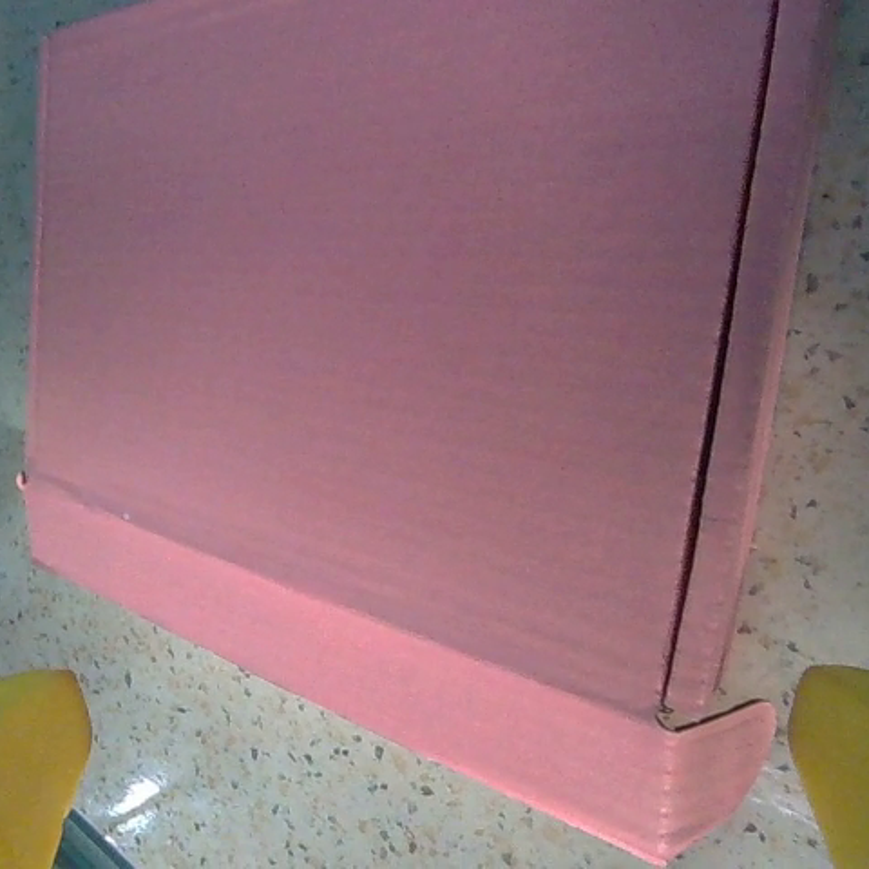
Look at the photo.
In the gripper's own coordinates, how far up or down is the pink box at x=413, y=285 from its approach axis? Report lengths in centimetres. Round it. Up by 4 cm.
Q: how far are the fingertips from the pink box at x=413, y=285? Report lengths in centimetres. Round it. Approximately 7 cm.
